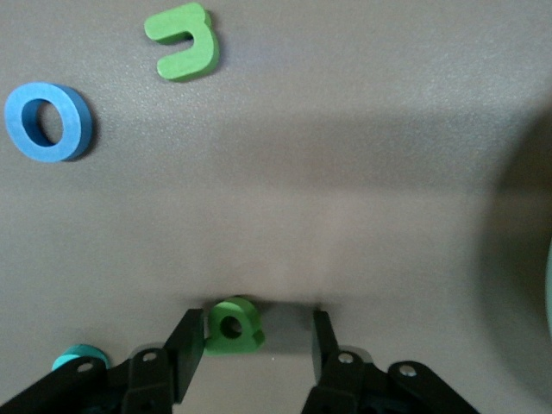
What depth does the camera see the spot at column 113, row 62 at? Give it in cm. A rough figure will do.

Its depth is about 13 cm.

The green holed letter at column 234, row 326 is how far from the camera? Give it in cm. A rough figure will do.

That's 15 cm.

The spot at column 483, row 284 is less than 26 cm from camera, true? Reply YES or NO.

YES.

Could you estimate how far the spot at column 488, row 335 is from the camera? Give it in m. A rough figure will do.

Looks like 0.15 m.

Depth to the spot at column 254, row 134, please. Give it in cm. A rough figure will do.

The depth is 14 cm.

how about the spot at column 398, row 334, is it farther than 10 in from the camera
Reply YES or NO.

NO.

